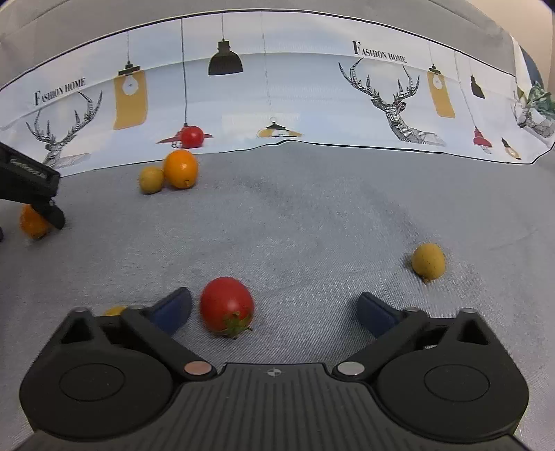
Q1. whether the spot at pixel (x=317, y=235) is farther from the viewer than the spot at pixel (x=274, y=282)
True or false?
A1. true

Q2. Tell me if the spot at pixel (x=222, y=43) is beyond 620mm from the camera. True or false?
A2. false

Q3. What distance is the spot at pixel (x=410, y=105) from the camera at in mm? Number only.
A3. 408

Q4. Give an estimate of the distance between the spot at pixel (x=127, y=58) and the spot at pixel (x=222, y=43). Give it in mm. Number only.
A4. 160

